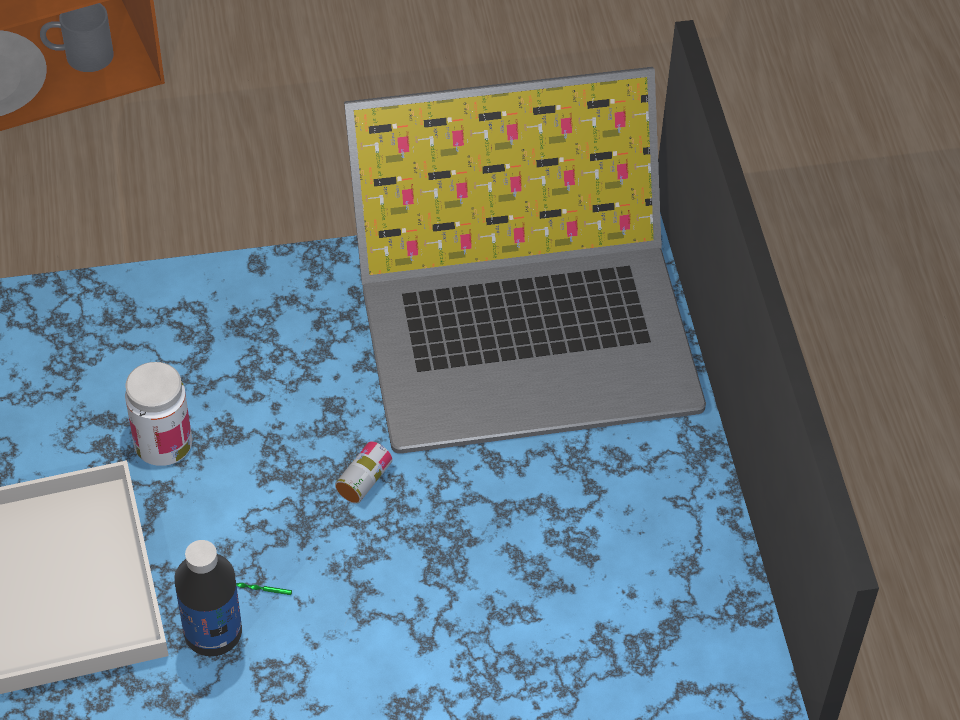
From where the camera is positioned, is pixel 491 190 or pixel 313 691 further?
pixel 491 190

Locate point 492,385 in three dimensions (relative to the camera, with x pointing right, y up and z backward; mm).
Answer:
(14, -28, -2411)

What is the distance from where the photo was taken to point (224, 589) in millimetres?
2138

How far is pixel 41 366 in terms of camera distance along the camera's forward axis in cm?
243.0

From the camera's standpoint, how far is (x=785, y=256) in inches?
135.16

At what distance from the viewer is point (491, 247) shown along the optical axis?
250.1 centimetres

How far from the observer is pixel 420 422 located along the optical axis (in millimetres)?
2380

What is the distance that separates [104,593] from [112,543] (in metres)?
0.06

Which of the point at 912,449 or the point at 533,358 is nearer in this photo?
the point at 533,358

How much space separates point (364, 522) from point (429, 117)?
1.500 feet

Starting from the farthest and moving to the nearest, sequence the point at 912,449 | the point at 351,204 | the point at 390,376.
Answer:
the point at 351,204 > the point at 912,449 > the point at 390,376

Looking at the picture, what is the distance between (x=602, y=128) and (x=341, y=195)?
1.08 meters

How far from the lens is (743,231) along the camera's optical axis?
2203mm

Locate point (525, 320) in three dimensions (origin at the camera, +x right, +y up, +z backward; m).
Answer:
(0.051, 0.044, -2.466)

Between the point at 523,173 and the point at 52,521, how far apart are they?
645mm

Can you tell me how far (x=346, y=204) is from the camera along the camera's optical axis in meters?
3.48

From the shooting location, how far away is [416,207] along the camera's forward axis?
8.096ft
